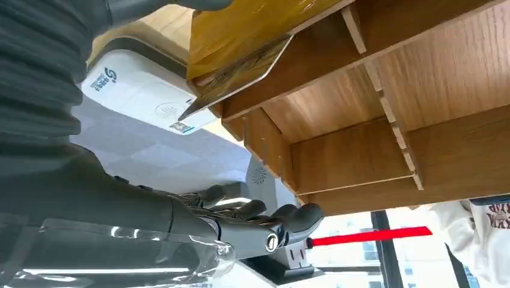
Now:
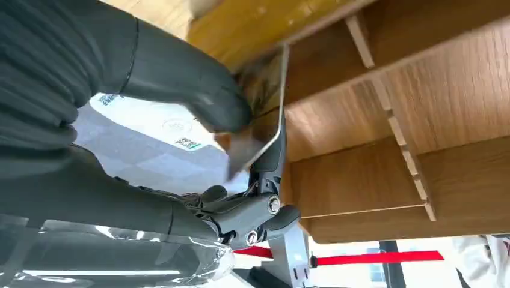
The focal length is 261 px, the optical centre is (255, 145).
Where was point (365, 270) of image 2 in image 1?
[359, 249]
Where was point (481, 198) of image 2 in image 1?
[462, 167]
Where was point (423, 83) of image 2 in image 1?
[410, 66]
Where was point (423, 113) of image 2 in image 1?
[411, 93]
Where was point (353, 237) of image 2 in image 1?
[349, 210]
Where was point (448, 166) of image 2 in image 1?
[434, 141]
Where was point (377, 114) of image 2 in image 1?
[370, 95]
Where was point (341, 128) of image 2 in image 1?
[336, 110]
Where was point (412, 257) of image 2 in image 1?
[403, 234]
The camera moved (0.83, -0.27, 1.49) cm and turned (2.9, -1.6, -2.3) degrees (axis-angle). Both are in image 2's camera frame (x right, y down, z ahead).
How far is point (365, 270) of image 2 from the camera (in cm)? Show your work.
Same point in image 1: (359, 249)
Lens distortion: small
Corrected for the turn = (359, 249) rotated by (-2.9, 1.6, 2.3) degrees = (365, 270)
Shift in x = 365 − 365 = 0 px, too small to triangulate
Depth ≈ 330.4 cm
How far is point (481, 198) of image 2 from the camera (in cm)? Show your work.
Same point in image 1: (462, 167)
Lens distortion: small
Corrected for the turn = (462, 167) rotated by (-2.9, 1.6, 2.3) degrees = (474, 190)
Shift in y = 190 − 198 = -8 px, too small to triangulate
Depth ≈ 16.7 cm
